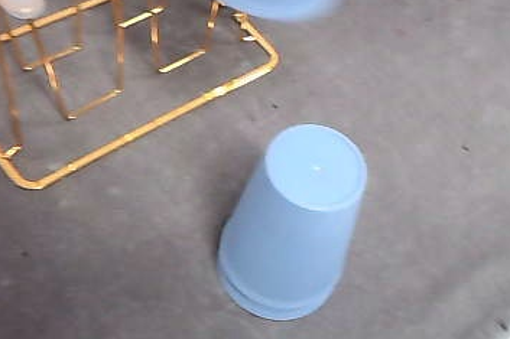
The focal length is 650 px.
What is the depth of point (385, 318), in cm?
46.2
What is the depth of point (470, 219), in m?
0.526
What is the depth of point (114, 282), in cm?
42.8
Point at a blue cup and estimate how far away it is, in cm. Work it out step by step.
Location: (285, 238)
Endpoints: (243, 194), (347, 250)
Apparent size = √((347 - 243)² + (250 - 194)²) = 118 px
True size ≈ 7.4 cm
Distance = focal length · true size / apparent size = 650 · 7.4 / 118 = 40.8 cm
